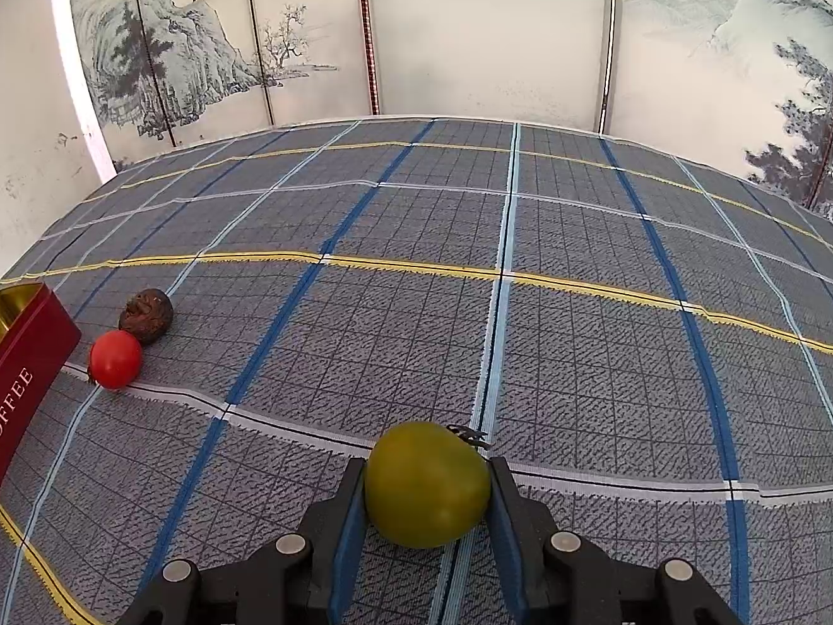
- Suppose the camera were aimed squarely at the yellow-green fruit @ [427, 484]. Which way, left or right, should it pan to center the dark brown fruit @ [145, 316]?
- Left
- Suppose the image is cut in two down the middle and only the left piece is saved. Is the red fruit @ [115, 359] in the saved piece?
- Yes
- With fake shallow focus locked on the nearest part of the scene, which of the red fruit @ [115, 359] or the yellow-green fruit @ [427, 484] would look softer?
- The red fruit
- If the camera's near clipping plane were pushed steadily outward, which of the dark brown fruit @ [145, 316] or the yellow-green fruit @ [427, 484] would get clipped first?
- The yellow-green fruit
- Going sideways from the right border of the picture to the yellow-green fruit @ [427, 484], would the path cross the dark brown fruit @ [145, 316]'s horizontal position?
- No
